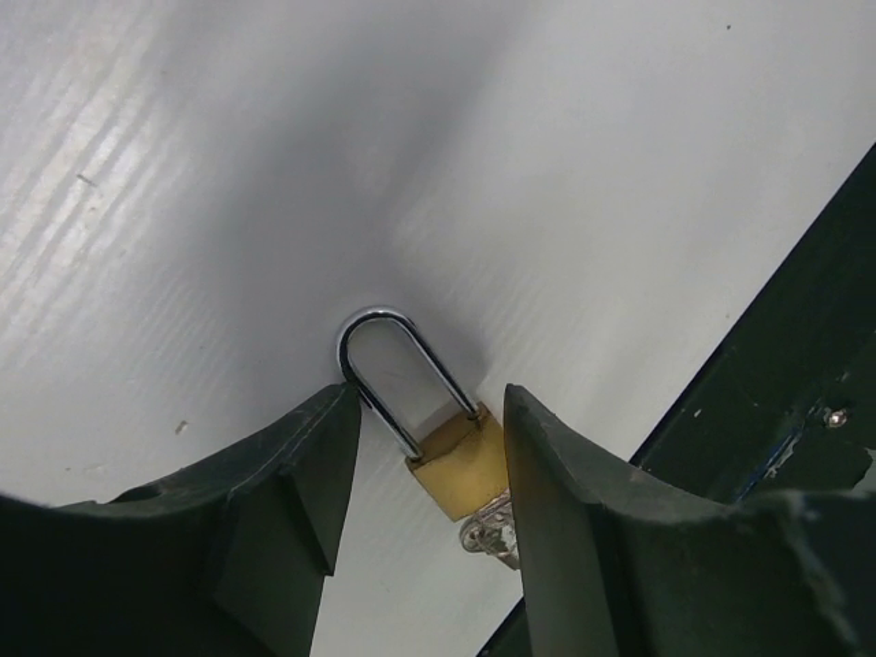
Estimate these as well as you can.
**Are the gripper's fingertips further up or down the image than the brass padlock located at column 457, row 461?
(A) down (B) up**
(B)

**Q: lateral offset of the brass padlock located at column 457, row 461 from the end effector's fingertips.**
Right by 0.9 centimetres.

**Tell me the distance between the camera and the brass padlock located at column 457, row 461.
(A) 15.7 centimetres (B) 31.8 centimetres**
(A)

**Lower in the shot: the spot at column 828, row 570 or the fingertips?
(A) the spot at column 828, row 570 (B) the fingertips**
(A)

